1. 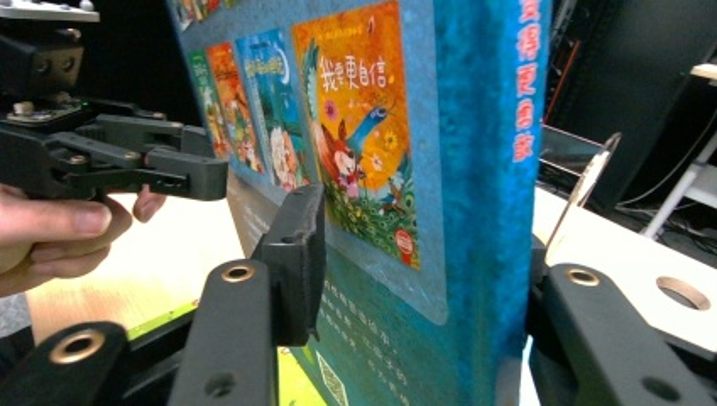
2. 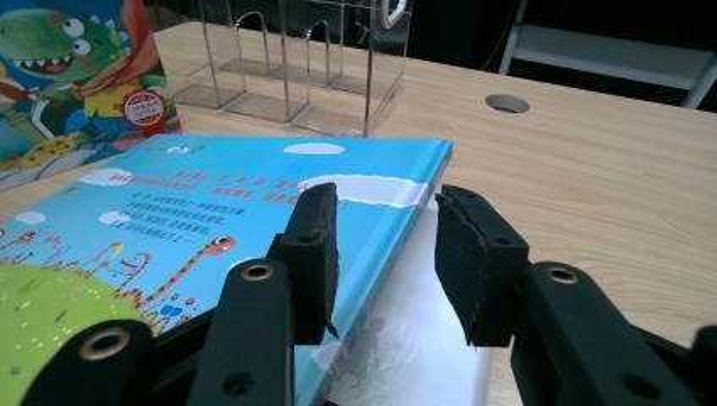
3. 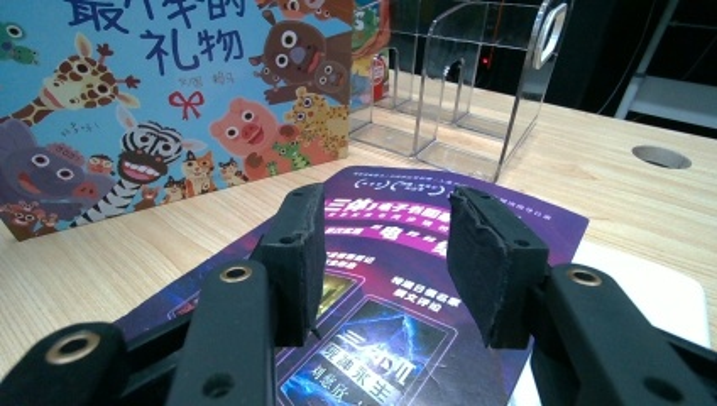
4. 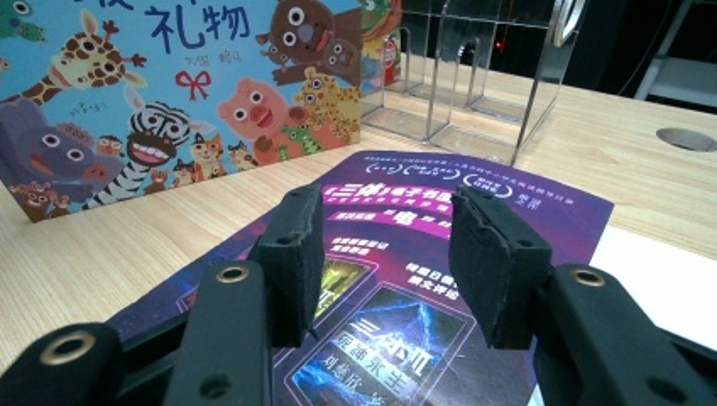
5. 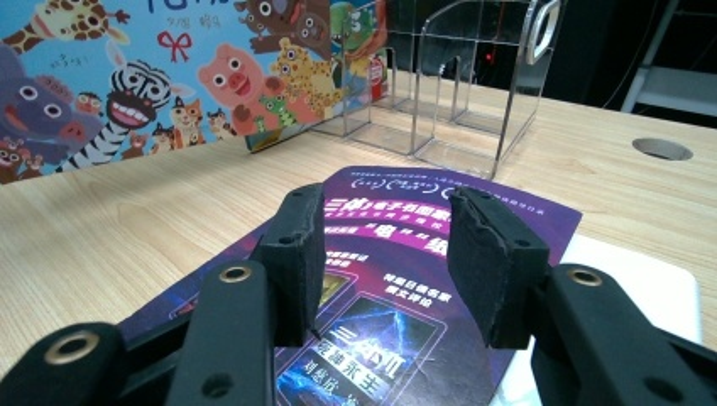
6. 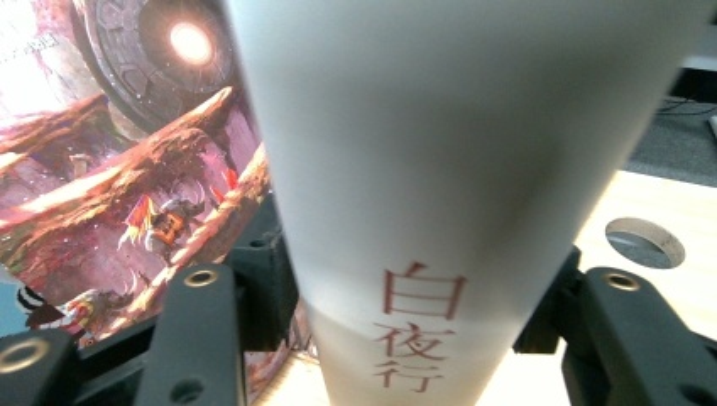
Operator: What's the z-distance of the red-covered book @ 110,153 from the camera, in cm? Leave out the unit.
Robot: 15.4
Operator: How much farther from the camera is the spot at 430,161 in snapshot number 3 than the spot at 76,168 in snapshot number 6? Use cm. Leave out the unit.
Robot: 20.7
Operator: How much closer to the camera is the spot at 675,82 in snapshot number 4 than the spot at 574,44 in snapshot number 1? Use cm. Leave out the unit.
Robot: 32.3
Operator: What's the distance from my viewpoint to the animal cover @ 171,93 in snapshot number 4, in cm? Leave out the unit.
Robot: 26.0
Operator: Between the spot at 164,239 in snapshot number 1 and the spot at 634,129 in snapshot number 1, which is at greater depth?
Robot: spot at 634,129 in snapshot number 1
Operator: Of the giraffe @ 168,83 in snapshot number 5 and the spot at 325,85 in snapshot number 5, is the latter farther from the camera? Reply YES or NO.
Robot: YES.
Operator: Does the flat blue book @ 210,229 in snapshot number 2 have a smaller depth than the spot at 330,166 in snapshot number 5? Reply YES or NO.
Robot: YES.
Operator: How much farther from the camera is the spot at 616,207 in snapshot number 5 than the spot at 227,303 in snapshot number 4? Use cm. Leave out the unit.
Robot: 22.5
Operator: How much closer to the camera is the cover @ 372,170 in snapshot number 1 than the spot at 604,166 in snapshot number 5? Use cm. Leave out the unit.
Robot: 25.7
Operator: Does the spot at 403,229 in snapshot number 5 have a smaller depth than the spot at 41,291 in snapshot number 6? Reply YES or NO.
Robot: NO.
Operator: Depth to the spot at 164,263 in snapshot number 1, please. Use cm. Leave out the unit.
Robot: 35.4
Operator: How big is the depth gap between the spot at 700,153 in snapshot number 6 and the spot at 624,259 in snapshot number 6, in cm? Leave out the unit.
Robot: 107.3
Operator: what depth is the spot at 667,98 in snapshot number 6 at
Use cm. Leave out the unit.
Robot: 161.2
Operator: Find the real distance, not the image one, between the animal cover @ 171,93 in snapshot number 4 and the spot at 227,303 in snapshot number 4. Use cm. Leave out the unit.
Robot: 24.4
